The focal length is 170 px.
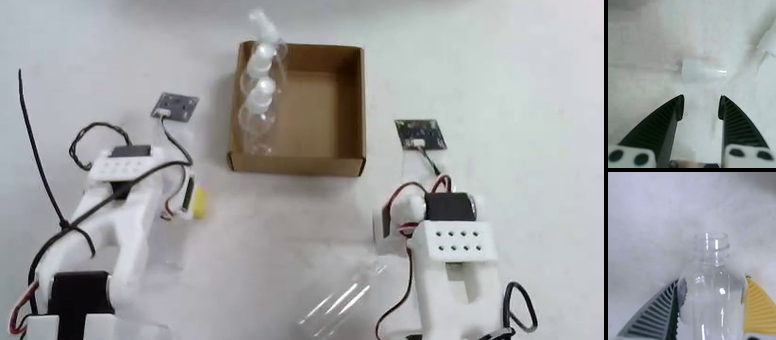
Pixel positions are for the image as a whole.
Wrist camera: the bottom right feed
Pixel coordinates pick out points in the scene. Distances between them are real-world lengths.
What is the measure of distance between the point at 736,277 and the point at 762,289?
0.02 meters

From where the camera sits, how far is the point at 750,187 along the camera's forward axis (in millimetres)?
105

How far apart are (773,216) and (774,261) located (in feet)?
0.10

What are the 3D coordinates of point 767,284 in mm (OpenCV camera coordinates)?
(55, 21, 123)

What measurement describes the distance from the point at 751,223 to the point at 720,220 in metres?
0.02

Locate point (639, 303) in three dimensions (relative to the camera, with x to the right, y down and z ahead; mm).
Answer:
(-40, 37, 137)

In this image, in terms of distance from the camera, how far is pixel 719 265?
0.13m

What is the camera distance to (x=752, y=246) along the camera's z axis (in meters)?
0.12

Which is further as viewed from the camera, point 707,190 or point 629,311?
point 629,311

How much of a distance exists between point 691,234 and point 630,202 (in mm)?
44

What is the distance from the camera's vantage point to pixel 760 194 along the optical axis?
10.6 cm

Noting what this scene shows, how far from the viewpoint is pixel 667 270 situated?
12.7cm

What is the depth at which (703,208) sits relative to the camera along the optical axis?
0.11m

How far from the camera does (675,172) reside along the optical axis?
0.11m

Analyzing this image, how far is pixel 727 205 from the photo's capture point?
0.11 meters
